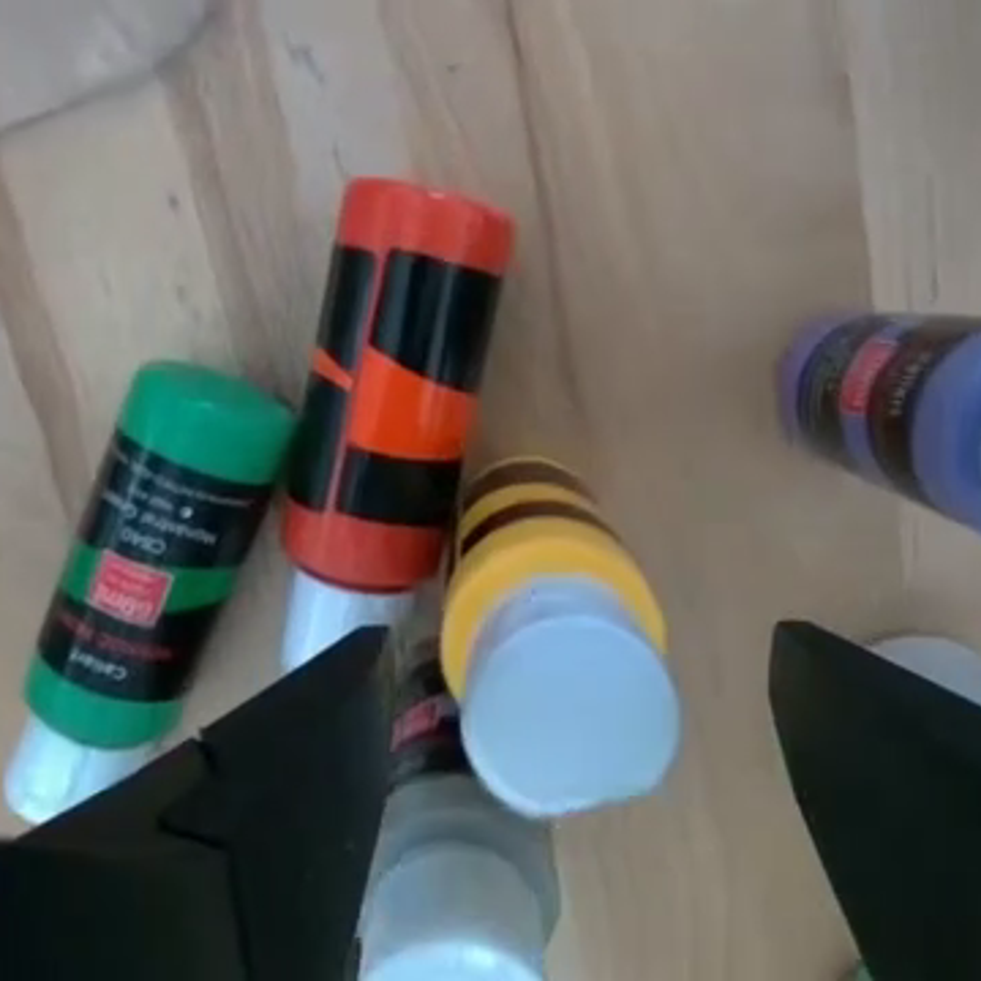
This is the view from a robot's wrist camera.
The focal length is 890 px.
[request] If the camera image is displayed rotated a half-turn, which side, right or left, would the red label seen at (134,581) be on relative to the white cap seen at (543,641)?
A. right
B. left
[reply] A.
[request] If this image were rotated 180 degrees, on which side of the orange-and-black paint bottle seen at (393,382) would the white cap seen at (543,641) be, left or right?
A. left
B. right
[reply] A.
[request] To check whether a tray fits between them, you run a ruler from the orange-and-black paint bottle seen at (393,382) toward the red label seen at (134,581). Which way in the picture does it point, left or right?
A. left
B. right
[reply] A.
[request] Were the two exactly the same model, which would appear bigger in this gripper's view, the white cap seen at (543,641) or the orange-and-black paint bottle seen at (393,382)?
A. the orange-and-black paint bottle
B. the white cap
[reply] B.
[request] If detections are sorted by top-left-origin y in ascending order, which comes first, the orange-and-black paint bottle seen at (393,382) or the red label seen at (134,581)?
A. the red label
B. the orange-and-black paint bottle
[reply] B.
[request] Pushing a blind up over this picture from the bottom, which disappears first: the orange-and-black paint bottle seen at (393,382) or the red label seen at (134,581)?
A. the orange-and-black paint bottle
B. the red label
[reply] B.
